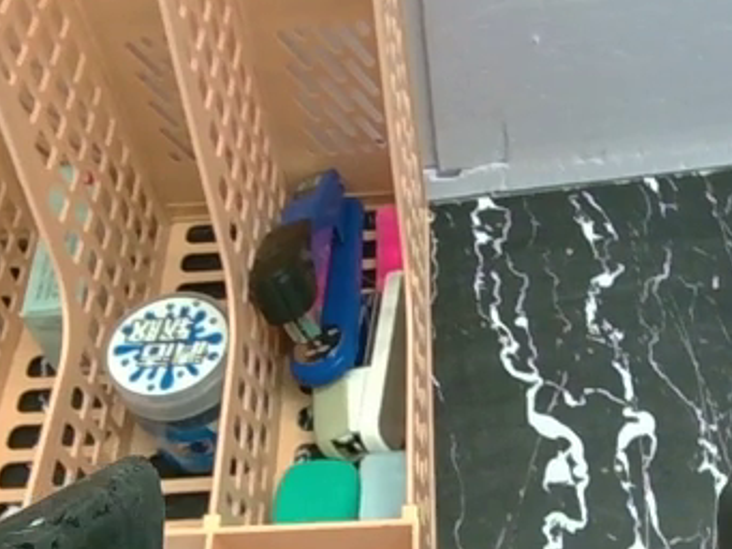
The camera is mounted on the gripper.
| larger camera distance the surface at (469, 155) or the surface at (181, 297) | the surface at (469, 155) |
| the surface at (619, 76) camera distance | 554 mm |
| the surface at (280, 37) distance from viewpoint | 499 mm |
| camera depth of the surface at (91, 266) | 477 mm |
| the surface at (619, 76) → the surface at (469, 155) length | 103 mm |
| distance the surface at (280, 37) to the surface at (91, 266) | 151 mm |
| sensor-to-surface at (694, 232) distance | 546 mm |
